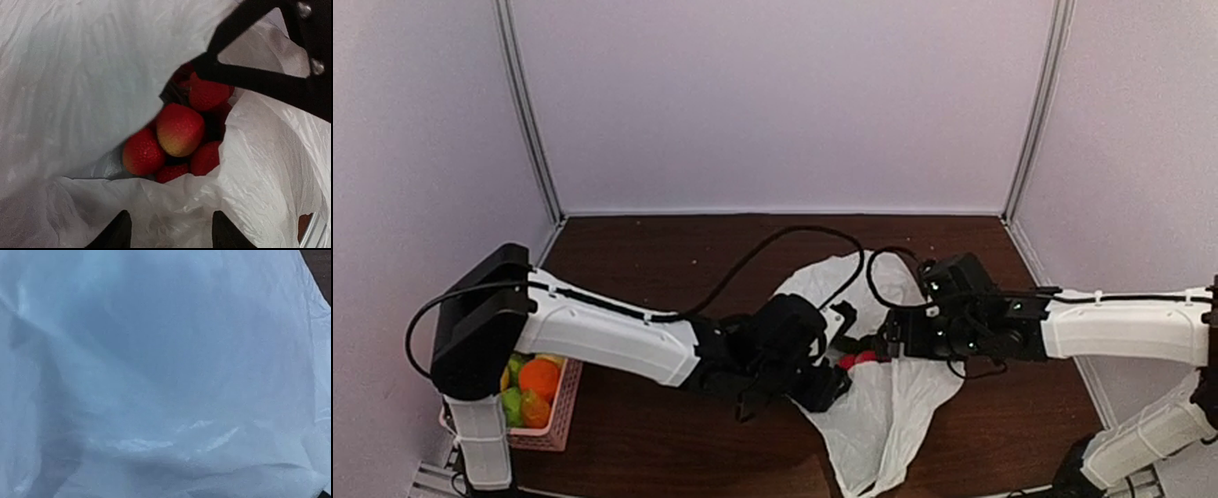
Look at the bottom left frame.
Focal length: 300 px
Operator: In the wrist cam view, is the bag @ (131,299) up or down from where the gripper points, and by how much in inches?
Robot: 1.5 inches up.
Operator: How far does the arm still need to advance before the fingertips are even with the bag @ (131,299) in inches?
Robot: Approx. 3.9 inches.
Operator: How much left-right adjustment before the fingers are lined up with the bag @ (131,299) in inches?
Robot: 0.6 inches to the left.
